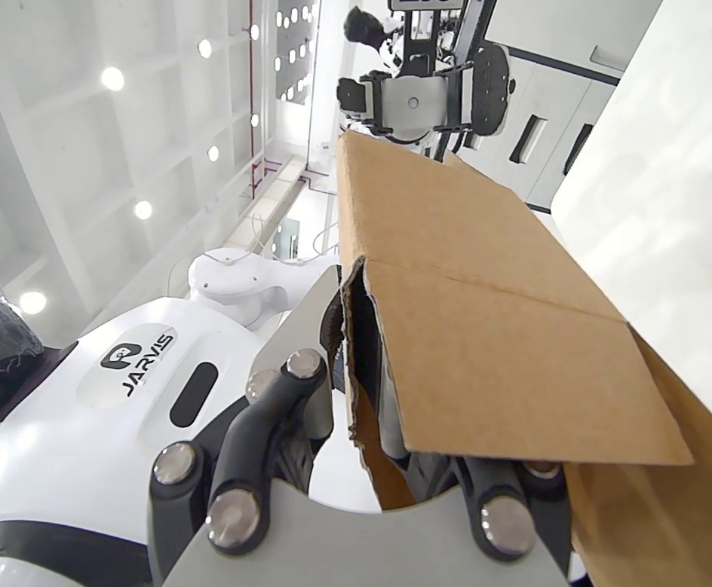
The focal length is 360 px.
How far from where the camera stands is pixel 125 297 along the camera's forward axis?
432.8 cm

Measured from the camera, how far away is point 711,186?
1.064ft

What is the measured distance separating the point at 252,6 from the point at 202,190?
2979 mm

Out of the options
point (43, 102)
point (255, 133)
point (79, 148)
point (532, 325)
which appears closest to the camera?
point (532, 325)

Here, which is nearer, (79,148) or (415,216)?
(415,216)

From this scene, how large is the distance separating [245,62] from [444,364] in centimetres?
681.7

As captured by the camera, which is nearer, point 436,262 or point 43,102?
point 436,262

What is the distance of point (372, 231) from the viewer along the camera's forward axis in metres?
0.093

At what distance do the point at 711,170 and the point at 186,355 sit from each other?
579 millimetres

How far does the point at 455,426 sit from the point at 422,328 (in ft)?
0.067

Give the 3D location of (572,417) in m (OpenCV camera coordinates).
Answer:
(0.044, 0.026, 0.072)

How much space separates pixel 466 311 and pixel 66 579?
411 mm

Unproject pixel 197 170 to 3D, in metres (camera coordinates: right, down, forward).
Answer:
(-2.229, -1.710, 5.059)

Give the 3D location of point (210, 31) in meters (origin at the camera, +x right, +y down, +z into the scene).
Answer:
(-1.967, -3.481, 4.608)

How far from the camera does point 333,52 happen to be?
224.96 inches

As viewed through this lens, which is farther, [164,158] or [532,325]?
[164,158]

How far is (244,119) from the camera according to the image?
5.915 metres

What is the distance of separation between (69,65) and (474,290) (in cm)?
459.2

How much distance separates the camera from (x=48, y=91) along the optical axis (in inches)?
121.90

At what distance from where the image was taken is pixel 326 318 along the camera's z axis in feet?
0.349

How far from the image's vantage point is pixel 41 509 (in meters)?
0.290

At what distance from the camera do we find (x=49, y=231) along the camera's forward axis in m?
3.429

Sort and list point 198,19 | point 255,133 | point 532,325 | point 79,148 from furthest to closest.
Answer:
point 255,133, point 198,19, point 79,148, point 532,325
